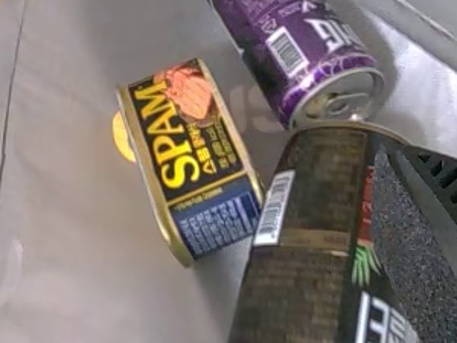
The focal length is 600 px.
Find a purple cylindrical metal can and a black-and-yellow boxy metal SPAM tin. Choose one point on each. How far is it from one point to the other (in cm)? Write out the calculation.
Purple cylindrical metal can: pixel (281, 16), depth ≈ 30.1 cm
Black-and-yellow boxy metal SPAM tin: pixel (186, 159), depth ≈ 28.1 cm
Gap across the image ≈ 8.5 cm
Depth gap = 30.1 - 28.1 = 2.0 cm
Total distance = sqrt(gap across the image^2 + depth gap^2) = sqrt(8.5^2 + 2.0^2) = 8.7 cm
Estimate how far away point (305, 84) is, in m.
0.280
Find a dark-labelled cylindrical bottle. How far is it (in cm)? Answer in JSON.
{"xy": [308, 296], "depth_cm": 22.2}
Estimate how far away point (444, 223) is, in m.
0.088
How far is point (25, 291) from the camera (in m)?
0.218
